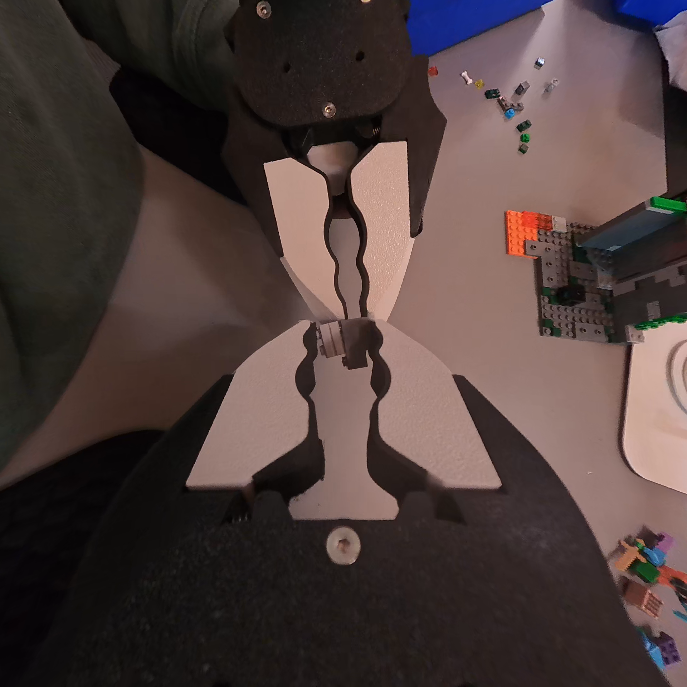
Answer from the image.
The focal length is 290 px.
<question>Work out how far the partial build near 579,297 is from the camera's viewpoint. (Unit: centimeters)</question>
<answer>26.9 cm</answer>
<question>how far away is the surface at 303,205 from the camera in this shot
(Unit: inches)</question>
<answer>5.2 in</answer>
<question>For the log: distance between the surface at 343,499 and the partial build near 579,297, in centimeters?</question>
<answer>27.8 cm</answer>
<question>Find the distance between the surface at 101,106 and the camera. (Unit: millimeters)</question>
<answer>201 mm</answer>
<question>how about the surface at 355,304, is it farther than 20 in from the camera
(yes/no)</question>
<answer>No</answer>
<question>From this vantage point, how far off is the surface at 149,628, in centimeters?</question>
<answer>4.1 cm</answer>
